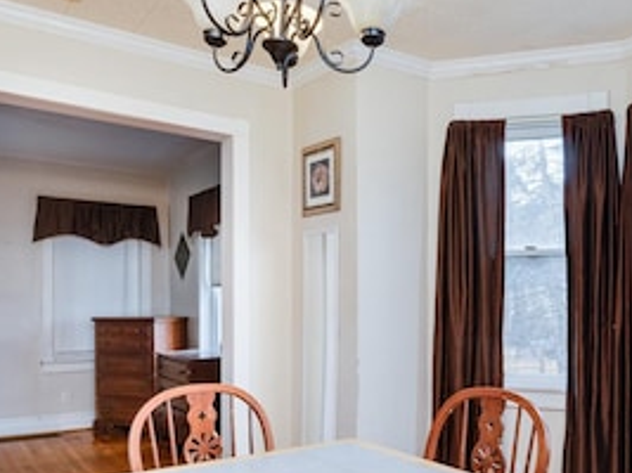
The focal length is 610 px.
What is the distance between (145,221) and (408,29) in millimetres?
4095

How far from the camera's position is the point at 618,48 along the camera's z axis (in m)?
3.09

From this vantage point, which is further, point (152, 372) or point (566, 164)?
point (152, 372)

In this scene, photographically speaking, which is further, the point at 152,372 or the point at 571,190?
the point at 152,372

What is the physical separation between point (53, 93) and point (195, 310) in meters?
3.18

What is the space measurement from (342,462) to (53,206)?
4902mm

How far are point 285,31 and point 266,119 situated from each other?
2021mm

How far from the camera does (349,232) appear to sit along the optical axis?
3184 mm

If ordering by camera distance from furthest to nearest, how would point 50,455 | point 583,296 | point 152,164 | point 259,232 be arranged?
point 152,164 > point 50,455 > point 259,232 > point 583,296

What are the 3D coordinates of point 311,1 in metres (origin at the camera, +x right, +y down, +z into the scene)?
(0.00, -0.99, 2.76)

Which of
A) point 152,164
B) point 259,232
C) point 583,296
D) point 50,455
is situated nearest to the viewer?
point 583,296

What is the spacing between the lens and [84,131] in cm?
504

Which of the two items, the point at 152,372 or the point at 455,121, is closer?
the point at 455,121

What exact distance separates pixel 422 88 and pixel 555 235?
1.08m

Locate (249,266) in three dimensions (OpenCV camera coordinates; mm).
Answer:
(-354, 186, 3421)

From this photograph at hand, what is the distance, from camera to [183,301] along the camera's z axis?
6.15m

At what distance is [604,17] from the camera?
287cm

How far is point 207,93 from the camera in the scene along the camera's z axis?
3.41m

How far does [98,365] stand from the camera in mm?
5703

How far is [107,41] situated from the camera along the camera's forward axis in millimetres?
3157

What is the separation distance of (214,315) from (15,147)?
7.36ft

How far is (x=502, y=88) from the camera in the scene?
131 inches

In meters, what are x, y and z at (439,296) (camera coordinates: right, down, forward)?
(0.68, 0.34, 3.23)
